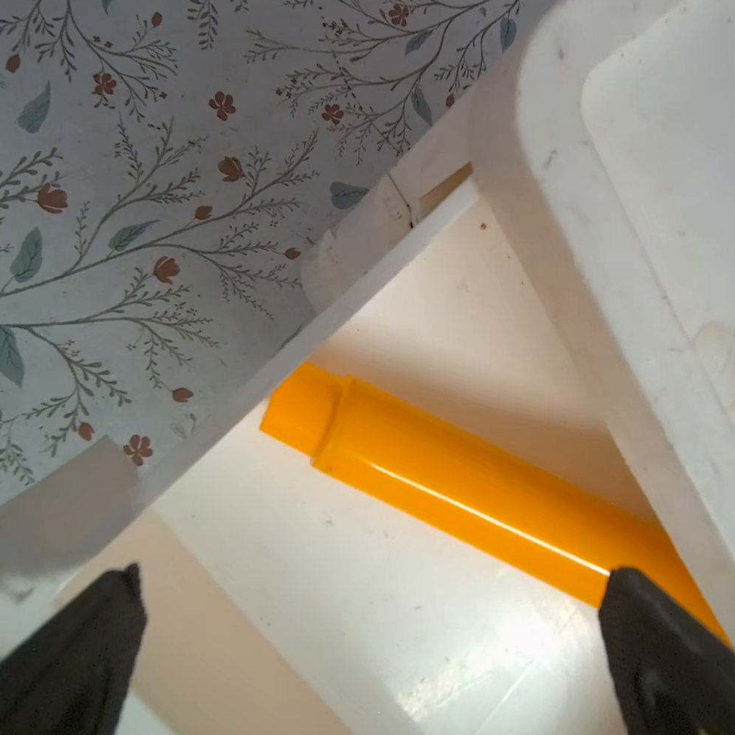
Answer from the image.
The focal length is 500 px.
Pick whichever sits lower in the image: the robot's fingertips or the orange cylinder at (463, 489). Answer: the robot's fingertips
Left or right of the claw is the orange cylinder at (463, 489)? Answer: right
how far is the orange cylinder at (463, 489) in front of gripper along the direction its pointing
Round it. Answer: approx. 2 inches
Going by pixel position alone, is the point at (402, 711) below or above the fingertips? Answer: below
